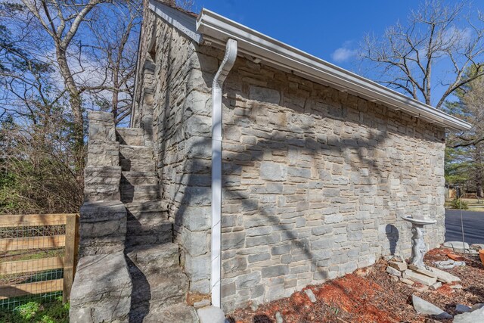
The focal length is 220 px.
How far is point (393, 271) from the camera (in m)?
3.667
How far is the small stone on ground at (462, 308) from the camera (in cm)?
277.7
